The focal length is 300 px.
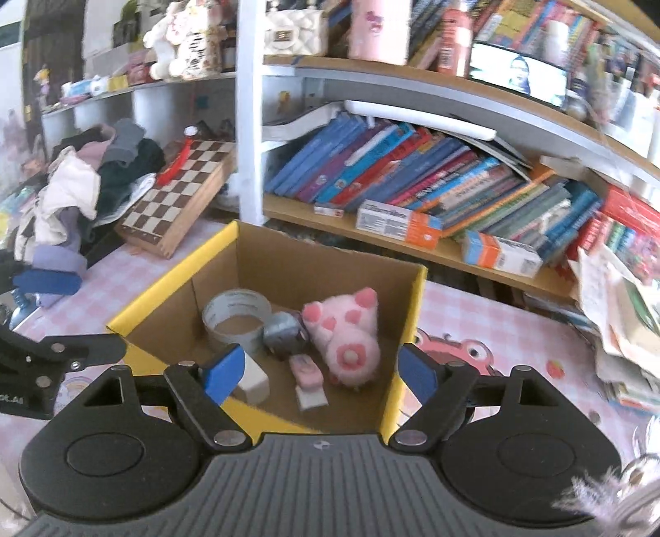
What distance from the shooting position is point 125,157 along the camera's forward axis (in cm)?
53.1

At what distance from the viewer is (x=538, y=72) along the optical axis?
284 mm

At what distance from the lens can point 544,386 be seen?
0.229ft

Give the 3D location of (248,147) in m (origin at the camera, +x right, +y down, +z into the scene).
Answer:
(-0.124, -0.224, 0.501)

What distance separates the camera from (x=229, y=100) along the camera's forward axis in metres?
0.768

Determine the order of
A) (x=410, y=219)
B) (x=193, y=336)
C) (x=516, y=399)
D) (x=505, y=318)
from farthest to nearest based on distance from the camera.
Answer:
(x=410, y=219), (x=505, y=318), (x=193, y=336), (x=516, y=399)

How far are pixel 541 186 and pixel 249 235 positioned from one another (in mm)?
484

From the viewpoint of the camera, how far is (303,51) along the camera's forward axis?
0.396 metres

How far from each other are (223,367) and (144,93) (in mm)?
845

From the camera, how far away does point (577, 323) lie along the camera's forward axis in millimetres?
419

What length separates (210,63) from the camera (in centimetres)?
47.1

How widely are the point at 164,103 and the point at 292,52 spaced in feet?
1.688

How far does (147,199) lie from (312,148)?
0.337m

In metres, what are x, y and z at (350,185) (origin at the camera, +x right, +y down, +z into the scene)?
(0.059, -0.168, 0.561)

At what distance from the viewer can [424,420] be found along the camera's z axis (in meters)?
0.062

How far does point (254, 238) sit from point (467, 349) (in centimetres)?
31.8

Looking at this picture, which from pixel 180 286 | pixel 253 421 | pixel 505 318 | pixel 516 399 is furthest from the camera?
pixel 505 318

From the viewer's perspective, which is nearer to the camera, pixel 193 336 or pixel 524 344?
pixel 193 336

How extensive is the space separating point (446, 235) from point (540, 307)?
293 mm

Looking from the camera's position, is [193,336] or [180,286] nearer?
[180,286]

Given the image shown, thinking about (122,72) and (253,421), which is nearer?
(253,421)

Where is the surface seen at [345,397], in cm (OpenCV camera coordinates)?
(2.8, 12.9, 30.9)

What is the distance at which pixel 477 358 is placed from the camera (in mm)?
364
